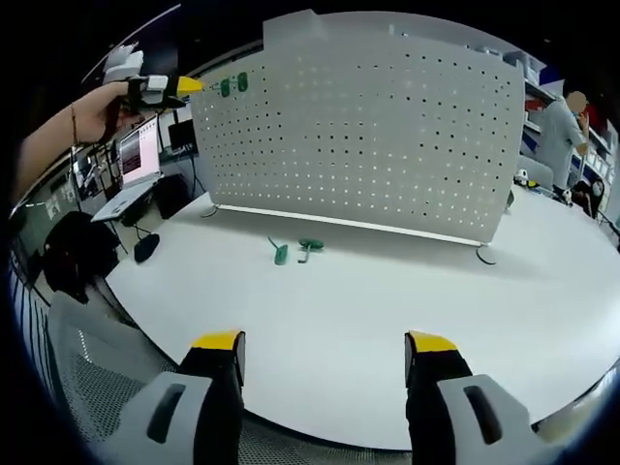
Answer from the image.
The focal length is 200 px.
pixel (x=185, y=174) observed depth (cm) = 205.4
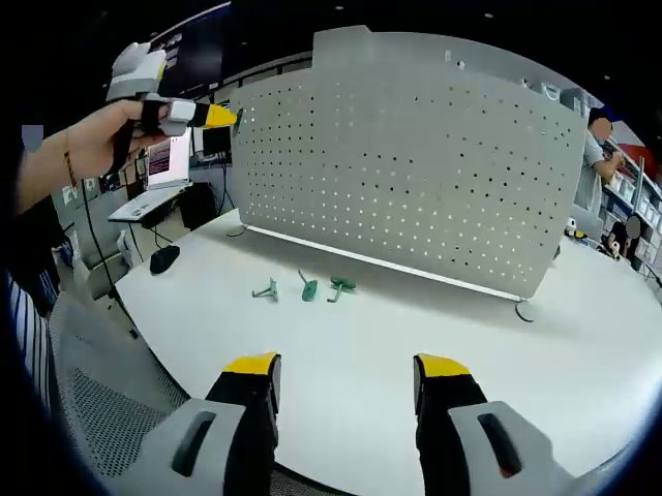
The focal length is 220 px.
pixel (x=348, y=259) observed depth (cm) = 43.8
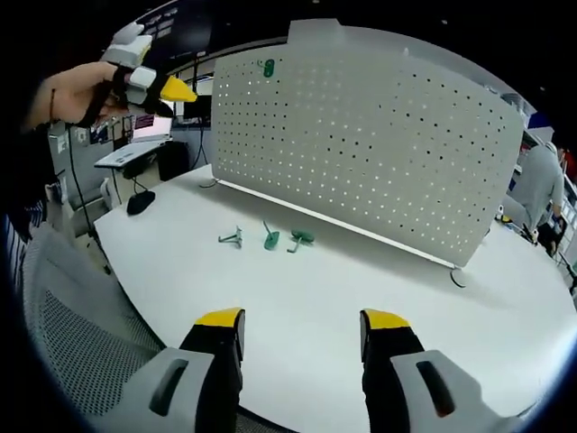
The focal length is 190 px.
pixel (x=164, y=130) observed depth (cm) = 53.8
